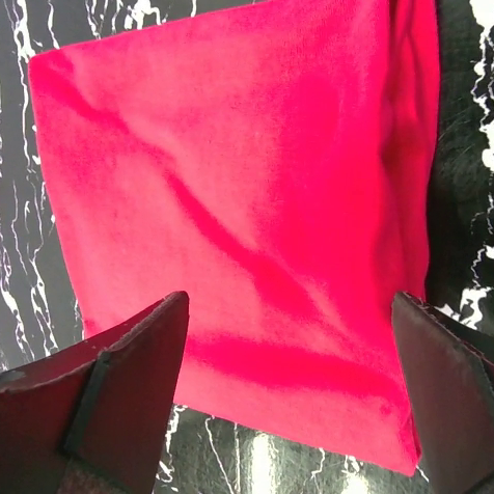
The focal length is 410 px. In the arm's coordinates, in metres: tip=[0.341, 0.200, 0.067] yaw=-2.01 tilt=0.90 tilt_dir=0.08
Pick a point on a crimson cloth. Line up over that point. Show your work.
Crimson cloth: pixel (238, 156)
Where the gripper would land: (323, 288)
Error right in the image ≈ -0.042 m
Error up in the image ≈ 0.057 m
Image right, in the arm's axes = (cos(yaw), sin(yaw)) = (cos(-2.01), sin(-2.01)) = (-0.425, -0.905)
Image up, in the arm's axes = (-sin(yaw), cos(yaw)) = (0.905, -0.425)
Move = error right × image right + error up × image up = -0.042 × (-0.425, -0.905) + 0.057 × (0.905, -0.425) = (0.069, 0.014) m
New position = tip + move = (0.341, 0.200) + (0.069, 0.014) = (0.410, 0.214) m
Distance to move = √(0.069² + 0.014²) = 0.070 m
Already lined up (within 0.02 m)? 0.070 ≥ 0.02, so no
